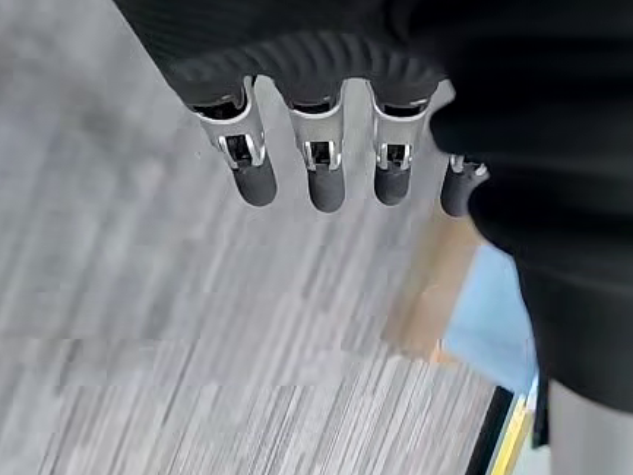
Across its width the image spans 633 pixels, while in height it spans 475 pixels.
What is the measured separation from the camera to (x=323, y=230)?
86.3 cm

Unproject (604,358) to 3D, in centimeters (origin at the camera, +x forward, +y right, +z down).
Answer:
(5.6, 3.8, 1.6)

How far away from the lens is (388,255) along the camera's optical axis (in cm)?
103.6

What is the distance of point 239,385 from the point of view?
2.650ft

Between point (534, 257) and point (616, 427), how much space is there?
0.087 feet

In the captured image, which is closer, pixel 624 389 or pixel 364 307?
pixel 624 389

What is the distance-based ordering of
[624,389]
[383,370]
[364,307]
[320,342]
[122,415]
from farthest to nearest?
1. [383,370]
2. [364,307]
3. [320,342]
4. [122,415]
5. [624,389]

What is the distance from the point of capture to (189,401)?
2.427 feet

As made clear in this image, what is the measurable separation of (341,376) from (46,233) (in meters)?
0.69

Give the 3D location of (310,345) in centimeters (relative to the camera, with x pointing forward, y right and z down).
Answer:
(92.5, -1.2, 22.4)

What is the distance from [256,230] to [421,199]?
47.8 centimetres

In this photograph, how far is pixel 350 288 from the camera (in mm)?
969

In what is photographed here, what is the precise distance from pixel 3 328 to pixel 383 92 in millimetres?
563

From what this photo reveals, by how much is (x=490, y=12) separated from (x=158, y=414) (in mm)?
762

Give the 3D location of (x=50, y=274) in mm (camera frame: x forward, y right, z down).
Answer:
(552, -305, 45)

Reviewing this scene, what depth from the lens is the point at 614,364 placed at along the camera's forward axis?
0.06 meters

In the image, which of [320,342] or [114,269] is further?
[320,342]

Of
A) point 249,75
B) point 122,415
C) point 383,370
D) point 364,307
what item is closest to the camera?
point 249,75

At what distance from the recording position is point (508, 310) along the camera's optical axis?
99.9 centimetres

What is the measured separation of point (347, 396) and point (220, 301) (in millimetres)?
501

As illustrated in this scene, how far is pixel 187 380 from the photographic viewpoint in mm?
727

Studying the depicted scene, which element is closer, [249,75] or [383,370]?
[249,75]

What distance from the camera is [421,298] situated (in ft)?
3.65
